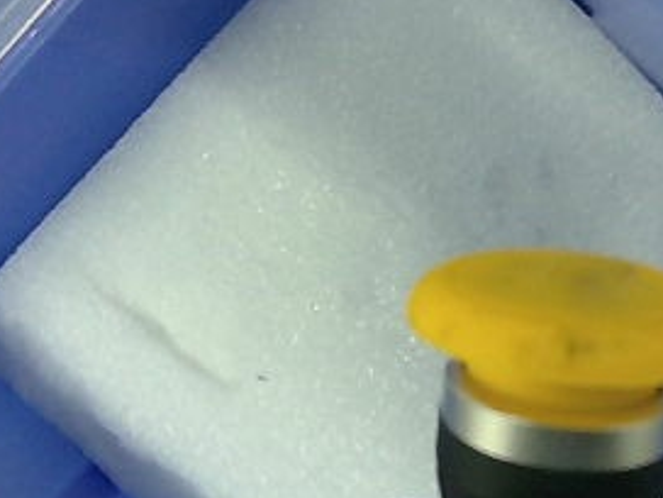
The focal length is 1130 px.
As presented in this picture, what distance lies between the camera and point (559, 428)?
143 mm

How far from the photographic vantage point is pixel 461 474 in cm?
14.9

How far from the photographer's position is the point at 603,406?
14.5 centimetres

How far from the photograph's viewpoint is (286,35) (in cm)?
29.7

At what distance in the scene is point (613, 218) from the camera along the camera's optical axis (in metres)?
0.289

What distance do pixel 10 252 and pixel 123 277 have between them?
0.102ft

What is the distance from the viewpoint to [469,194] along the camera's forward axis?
0.295 m

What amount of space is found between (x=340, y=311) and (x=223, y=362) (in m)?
0.035

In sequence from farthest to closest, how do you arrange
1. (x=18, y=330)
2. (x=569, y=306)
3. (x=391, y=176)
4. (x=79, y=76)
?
(x=18, y=330)
(x=391, y=176)
(x=79, y=76)
(x=569, y=306)

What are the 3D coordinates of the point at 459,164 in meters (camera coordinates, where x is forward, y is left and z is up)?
(0.294, -0.034, 0.022)

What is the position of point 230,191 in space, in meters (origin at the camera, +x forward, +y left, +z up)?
(0.305, 0.027, 0.015)

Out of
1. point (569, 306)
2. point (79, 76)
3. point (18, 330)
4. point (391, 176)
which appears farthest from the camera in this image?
point (18, 330)

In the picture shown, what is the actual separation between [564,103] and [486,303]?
15.0 centimetres

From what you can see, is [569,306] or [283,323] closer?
[569,306]

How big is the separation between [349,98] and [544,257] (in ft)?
0.461

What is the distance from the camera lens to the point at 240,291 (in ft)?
1.012

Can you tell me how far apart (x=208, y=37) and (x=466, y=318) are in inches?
6.76

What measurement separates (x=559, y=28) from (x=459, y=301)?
15.4 cm

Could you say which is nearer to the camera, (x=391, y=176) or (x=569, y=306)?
(x=569, y=306)

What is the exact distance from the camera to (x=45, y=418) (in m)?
0.316

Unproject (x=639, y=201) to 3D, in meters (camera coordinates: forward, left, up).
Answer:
(0.288, -0.080, 0.012)

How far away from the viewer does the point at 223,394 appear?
313mm
